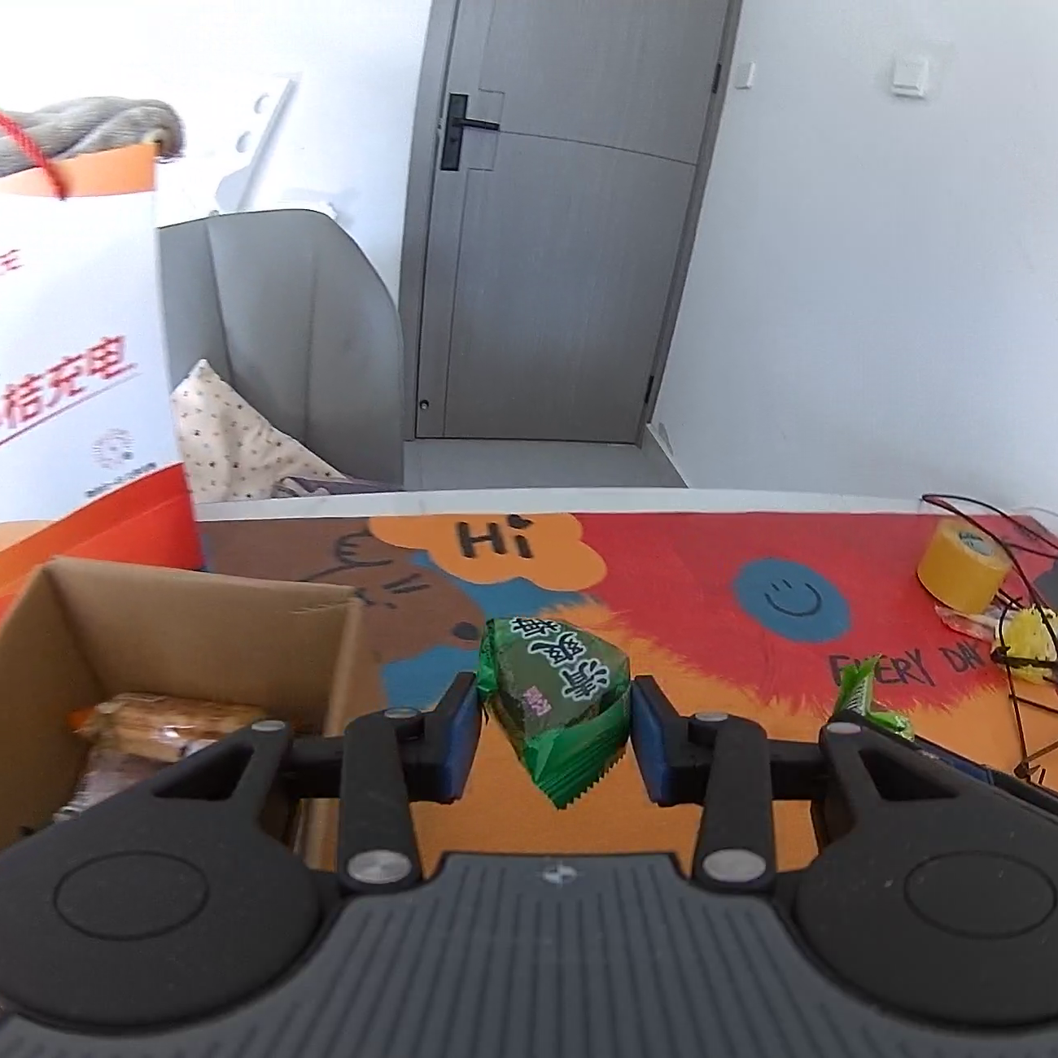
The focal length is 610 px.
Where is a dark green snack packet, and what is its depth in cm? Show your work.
Position in the image: (553, 684)
Endpoints: (504, 729), (621, 651)
Size in the image = √((621 - 504)² + (729 - 651)²) = 141 px
Real size ≈ 3.4 cm
Distance = focal length · real size / size in the image = 610 · 3.4 / 141 = 14.7 cm
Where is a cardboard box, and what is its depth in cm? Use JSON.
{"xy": [86, 633], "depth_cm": 21.4}
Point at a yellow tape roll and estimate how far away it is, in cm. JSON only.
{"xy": [964, 567], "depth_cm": 42.0}
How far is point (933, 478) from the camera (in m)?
0.892
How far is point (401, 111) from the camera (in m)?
1.296
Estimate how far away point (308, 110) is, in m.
1.224
